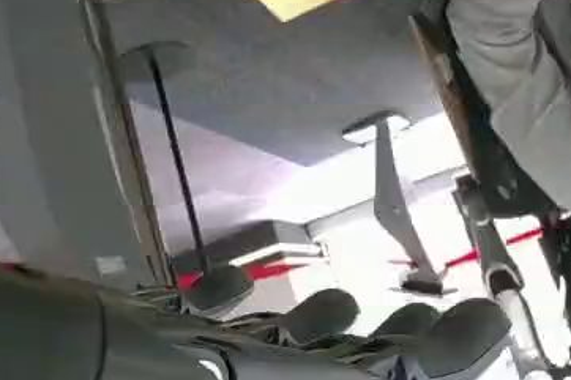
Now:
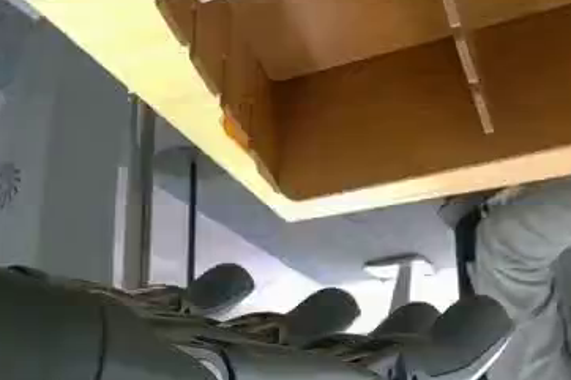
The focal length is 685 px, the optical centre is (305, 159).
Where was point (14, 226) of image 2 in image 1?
[1, 133]
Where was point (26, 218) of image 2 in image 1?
[10, 123]
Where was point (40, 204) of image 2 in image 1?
[20, 105]
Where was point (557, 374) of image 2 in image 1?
out of view
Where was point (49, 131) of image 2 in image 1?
[7, 32]
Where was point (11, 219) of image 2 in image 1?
out of view
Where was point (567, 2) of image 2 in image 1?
out of view
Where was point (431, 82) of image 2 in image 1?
out of view
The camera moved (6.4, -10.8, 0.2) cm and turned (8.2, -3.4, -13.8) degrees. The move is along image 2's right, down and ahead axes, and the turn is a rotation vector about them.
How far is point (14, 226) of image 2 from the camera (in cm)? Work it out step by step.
Match in image 1: (1, 133)
Lens distortion: small
Corrected for the turn = (1, 133) rotated by (-8.2, 3.4, 13.8) degrees = (52, 164)
Disparity in y = 164 − 226 = -62 px
Pixels from centre = 164 − 159 = 5 px
Depth = (focal length × move down − pixels from centre × move ahead) ÷ disparity = (685 × (-10.8) − 5 × 0.2) ÷ (-62) = (-7398 − 1) ÷ (-62) = -7399 ÷ (-62) = 119.3 cm
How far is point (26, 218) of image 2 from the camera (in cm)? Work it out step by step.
Match in image 1: (10, 123)
Lens distortion: small
Corrected for the turn = (10, 123) rotated by (-8.2, 3.4, 13.8) degrees = (63, 157)
Disparity in y = 157 − 218 = -61 px
Pixels from centre = 157 − 159 = -2 px
Depth = (focal length × move down − pixels from centre × move ahead) ÷ disparity = (685 × (-10.8) − (-2) × 0.2) ÷ (-61) = (-7398 − (-0.4)) ÷ (-61) = -7397.6 ÷ (-61) = 121.3 cm
